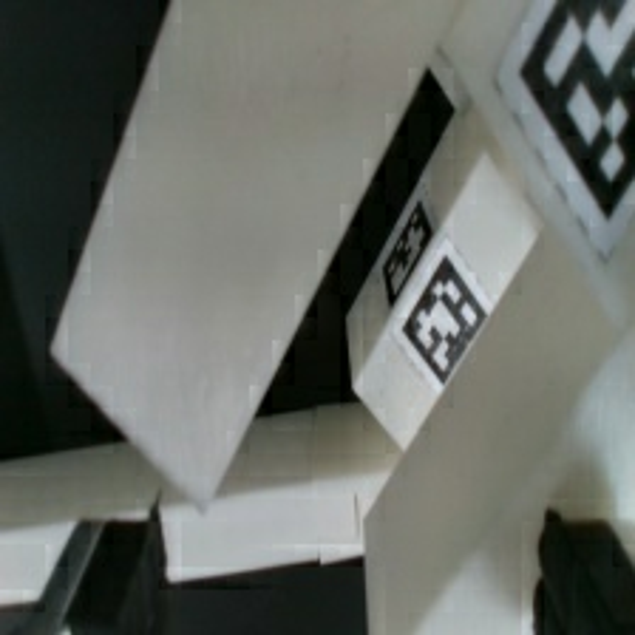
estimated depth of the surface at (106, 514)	17 cm
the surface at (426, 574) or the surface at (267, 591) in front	the surface at (426, 574)
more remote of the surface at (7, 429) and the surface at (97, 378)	the surface at (7, 429)
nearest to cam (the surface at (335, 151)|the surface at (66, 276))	the surface at (335, 151)
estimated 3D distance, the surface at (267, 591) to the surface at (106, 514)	8 cm
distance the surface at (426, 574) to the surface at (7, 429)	19 cm
